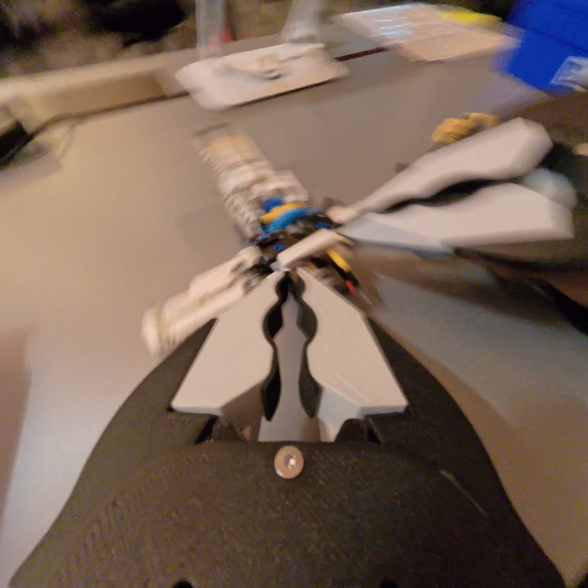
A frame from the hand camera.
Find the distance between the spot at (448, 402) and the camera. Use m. The camera is 0.066 m from the spot at (448, 402).
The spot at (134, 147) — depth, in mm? The camera is 303 mm from the spot at (134, 147).
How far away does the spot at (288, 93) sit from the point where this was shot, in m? Depth: 0.371 m.
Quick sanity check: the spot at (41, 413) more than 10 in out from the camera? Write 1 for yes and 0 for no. 0
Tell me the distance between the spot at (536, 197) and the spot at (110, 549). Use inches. Best guess: 7.0 in.
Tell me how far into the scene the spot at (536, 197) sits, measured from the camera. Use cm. Roughly 11.1 cm.
